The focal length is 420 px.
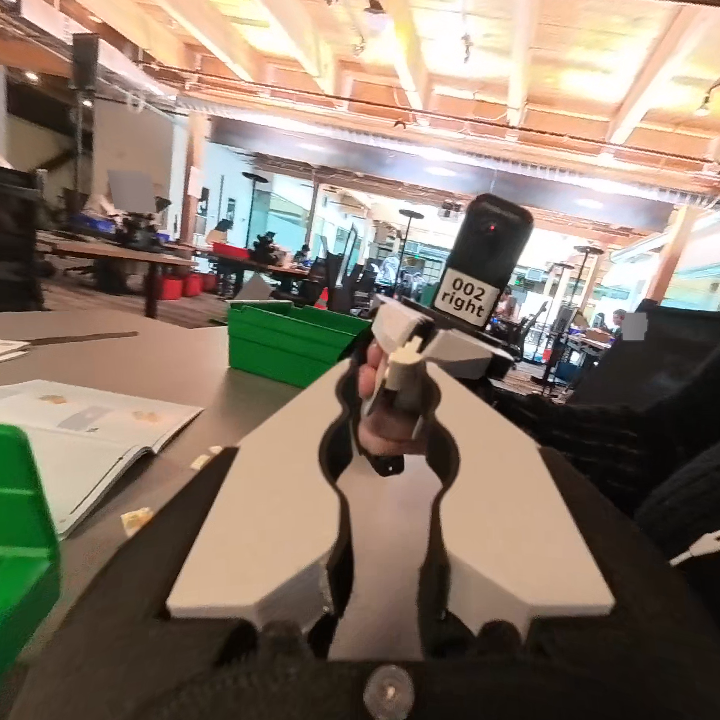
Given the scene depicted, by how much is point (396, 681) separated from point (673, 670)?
1.47 inches

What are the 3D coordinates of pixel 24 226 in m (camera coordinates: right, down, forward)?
(-1.437, -0.552, 2.038)

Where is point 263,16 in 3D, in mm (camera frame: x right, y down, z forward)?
(-1061, -3880, 5469)

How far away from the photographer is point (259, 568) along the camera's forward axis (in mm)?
67

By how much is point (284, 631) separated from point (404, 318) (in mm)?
142

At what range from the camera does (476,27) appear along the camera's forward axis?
452.0 cm

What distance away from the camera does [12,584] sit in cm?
15.9

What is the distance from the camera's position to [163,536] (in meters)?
0.074

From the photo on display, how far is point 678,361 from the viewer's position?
819 mm

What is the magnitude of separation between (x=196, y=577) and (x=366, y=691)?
0.110ft

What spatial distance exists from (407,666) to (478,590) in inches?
0.77

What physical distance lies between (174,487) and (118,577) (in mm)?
292

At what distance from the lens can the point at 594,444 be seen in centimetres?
36.2

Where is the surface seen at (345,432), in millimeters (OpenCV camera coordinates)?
(-3, 18, 101)

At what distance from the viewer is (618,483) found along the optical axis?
1.113 feet

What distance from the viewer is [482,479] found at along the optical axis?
0.270 ft

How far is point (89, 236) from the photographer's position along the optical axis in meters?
3.647
